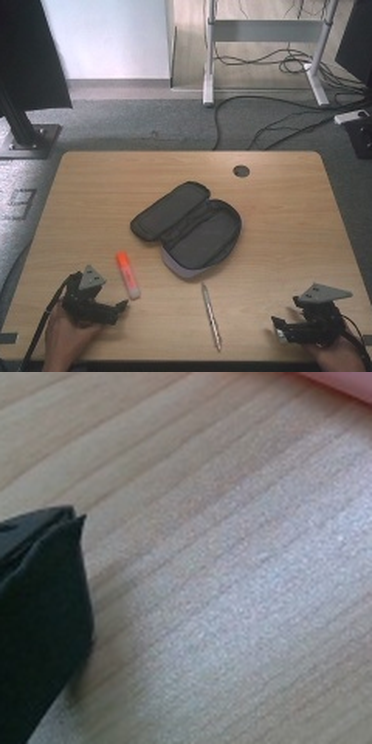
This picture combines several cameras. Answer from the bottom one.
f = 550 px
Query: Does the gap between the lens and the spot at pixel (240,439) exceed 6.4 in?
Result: No.
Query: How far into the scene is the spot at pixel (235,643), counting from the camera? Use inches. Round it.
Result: 4
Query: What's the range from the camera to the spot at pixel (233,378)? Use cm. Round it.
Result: 12
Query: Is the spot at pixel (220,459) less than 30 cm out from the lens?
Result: Yes.
